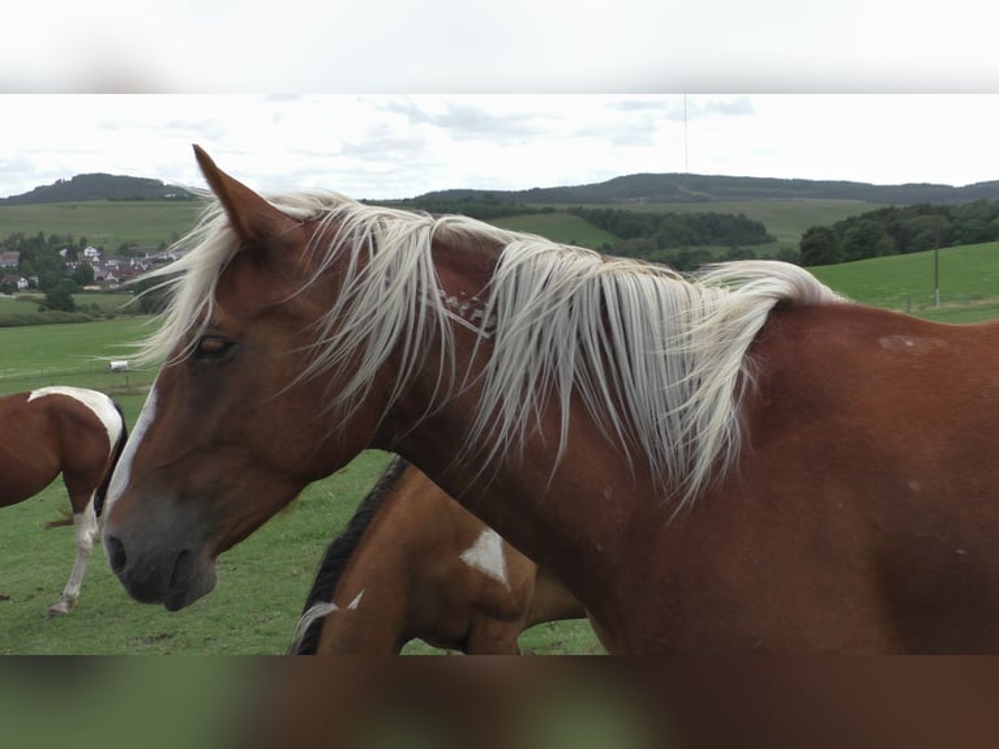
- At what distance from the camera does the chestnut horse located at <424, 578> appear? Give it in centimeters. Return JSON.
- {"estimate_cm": 271.0}
